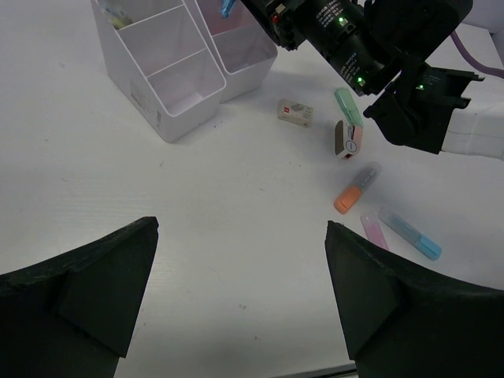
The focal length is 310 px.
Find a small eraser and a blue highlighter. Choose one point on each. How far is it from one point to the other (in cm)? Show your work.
Small eraser: pixel (296, 113), depth ~ 48.9 cm
Blue highlighter: pixel (413, 236), depth ~ 48.4 cm
Difference across the image ~ 26.8 cm
Depth difference = 48.9 - 48.4 = 0.5 cm
Distance = sqrt(difference across the image**2 + depth difference**2) = sqrt(26.8**2 + 0.5**2) = 26.8 cm
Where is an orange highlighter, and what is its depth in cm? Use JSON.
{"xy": [368, 175], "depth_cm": 49.6}
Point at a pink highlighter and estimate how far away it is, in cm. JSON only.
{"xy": [370, 220], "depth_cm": 47.8}
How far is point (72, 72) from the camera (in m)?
0.418
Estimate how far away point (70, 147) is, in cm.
38.5
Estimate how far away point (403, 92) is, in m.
0.288
